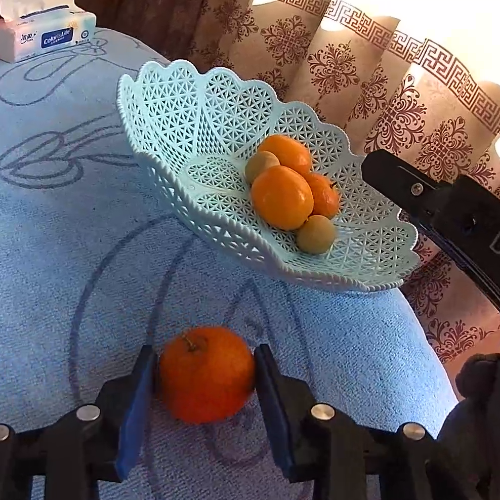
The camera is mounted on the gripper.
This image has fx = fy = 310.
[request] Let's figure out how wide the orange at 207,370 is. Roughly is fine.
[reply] 3 centimetres
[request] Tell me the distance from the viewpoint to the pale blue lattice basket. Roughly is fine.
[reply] 23 centimetres
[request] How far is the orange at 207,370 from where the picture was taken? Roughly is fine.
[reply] 10 centimetres
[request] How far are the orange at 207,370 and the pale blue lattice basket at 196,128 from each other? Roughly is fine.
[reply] 19 centimetres
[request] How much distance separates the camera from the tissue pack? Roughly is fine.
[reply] 26 centimetres
